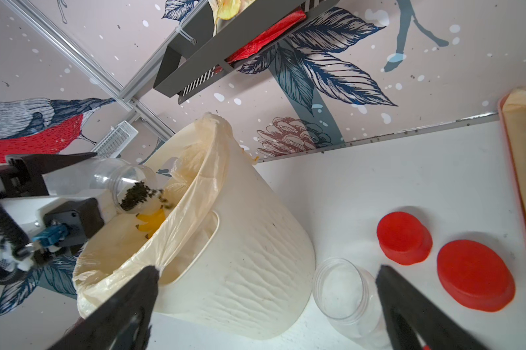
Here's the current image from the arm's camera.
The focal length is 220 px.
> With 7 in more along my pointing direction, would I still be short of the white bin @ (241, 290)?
no
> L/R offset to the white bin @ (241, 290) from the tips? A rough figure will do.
The arm's lateral step to align the jaws with the white bin @ (241, 290) is 3 cm to the left.
